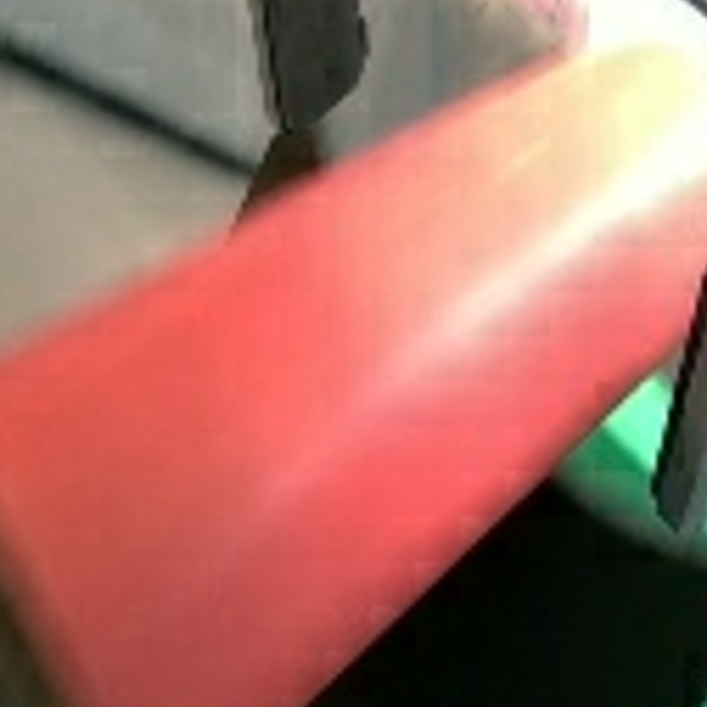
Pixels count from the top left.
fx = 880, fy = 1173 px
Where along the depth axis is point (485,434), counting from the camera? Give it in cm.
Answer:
12.2 centimeters.
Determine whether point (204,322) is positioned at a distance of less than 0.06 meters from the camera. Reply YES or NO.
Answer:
NO.
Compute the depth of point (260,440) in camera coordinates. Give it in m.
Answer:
0.104 meters.
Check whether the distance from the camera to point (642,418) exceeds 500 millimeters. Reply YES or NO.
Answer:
NO.
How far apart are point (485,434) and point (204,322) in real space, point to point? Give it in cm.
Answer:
4.0 centimeters.
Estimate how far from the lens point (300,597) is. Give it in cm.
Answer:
10.3 centimeters.
